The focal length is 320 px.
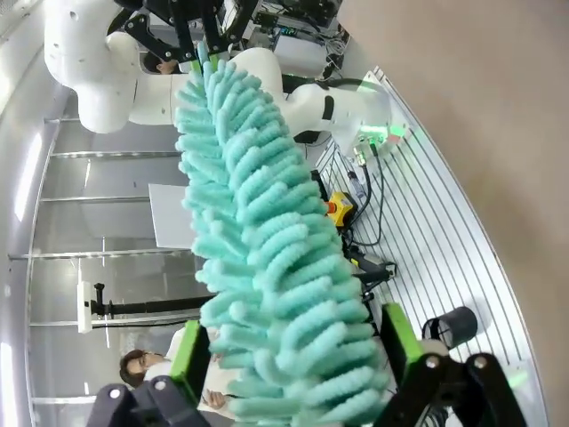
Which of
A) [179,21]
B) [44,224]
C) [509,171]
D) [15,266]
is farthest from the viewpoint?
[44,224]

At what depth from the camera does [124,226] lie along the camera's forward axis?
2790 mm

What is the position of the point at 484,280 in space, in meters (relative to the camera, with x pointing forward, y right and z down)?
(0.546, 0.400, 0.121)

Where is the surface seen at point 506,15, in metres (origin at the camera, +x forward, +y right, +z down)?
(0.323, 0.332, -0.307)

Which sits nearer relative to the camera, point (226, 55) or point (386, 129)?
point (226, 55)

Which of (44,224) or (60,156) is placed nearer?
(44,224)

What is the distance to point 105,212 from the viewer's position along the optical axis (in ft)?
9.156

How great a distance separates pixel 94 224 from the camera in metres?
2.650

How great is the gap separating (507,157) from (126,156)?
362.5 centimetres

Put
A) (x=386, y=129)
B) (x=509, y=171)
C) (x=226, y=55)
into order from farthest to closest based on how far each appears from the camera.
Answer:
1. (x=386, y=129)
2. (x=509, y=171)
3. (x=226, y=55)

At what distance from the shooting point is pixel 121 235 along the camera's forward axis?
2702mm

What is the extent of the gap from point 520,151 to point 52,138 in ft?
13.164

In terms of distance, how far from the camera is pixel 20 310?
6.238 feet

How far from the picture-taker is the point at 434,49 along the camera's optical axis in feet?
1.542

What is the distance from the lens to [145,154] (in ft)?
11.017

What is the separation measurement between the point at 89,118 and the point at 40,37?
313.2cm

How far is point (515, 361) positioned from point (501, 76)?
20.30 inches

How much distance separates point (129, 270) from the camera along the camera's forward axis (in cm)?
254.0

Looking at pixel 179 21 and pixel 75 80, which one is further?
pixel 75 80

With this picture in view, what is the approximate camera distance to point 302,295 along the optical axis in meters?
0.127

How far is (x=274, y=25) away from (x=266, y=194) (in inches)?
80.79

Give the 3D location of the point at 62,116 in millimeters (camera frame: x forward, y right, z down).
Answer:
(3121, -2740, -1281)

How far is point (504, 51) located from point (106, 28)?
59.6cm
